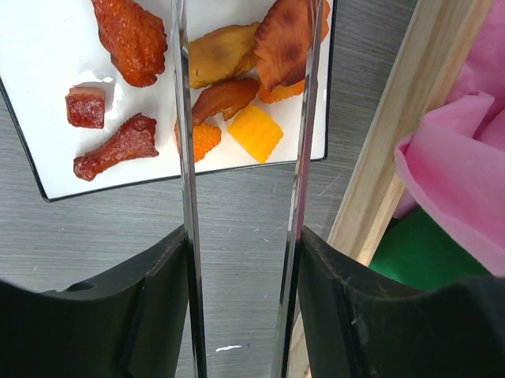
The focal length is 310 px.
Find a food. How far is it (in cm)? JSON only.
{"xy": [132, 35], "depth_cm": 17.2}
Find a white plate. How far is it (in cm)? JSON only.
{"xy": [53, 53], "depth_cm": 18.3}
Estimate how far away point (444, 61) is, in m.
0.21
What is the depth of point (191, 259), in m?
0.13
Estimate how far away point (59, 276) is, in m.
0.28
